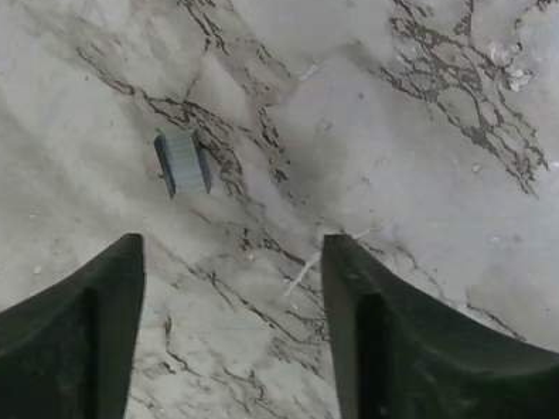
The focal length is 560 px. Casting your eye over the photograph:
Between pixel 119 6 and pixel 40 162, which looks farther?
pixel 40 162

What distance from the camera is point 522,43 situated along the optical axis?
153 mm

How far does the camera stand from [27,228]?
0.641 feet

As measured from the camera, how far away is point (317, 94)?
0.164 m

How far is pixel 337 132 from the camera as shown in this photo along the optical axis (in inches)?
6.67

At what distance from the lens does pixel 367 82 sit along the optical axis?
161 mm

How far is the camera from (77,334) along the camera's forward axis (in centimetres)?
9.1

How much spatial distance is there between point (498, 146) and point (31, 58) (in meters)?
0.144

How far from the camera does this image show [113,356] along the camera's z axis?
0.113 m

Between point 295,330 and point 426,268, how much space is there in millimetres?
53

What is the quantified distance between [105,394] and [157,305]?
10.1 cm

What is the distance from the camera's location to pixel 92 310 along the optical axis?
0.099m

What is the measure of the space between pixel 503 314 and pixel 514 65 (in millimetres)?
89

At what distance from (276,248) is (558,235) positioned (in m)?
0.091

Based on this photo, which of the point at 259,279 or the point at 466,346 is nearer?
the point at 466,346

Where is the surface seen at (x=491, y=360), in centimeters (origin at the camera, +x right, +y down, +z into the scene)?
(2.5, 1.7, 6.7)

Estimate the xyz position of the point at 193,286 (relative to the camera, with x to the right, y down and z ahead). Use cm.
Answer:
(-3.1, 2.8, 20.2)

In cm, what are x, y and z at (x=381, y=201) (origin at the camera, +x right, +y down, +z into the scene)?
(3.2, -0.3, 18.0)

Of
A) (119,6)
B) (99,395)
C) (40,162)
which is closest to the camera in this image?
(99,395)

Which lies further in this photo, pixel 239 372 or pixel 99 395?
pixel 239 372

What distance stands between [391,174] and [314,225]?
30 millimetres

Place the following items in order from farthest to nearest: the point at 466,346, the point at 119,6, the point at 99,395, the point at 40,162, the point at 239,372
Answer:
the point at 239,372 → the point at 40,162 → the point at 119,6 → the point at 99,395 → the point at 466,346

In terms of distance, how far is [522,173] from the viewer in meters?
0.172
